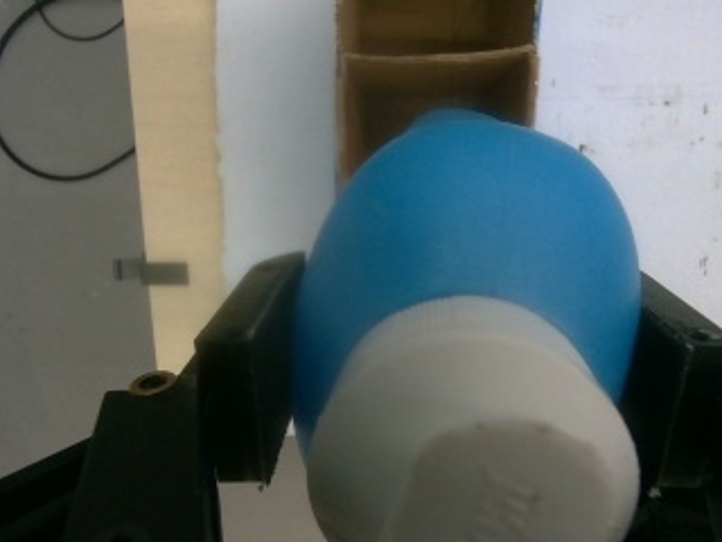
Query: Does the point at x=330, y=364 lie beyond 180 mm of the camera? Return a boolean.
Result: False
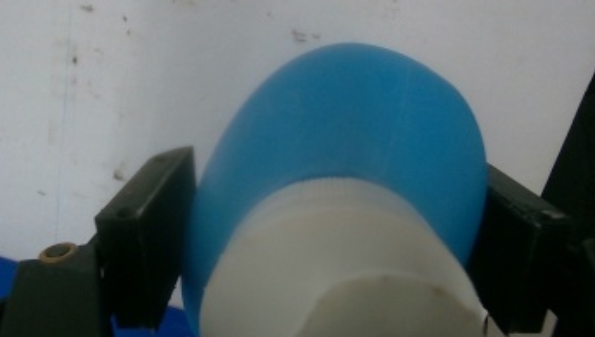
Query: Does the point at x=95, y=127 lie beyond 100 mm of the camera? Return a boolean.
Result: True
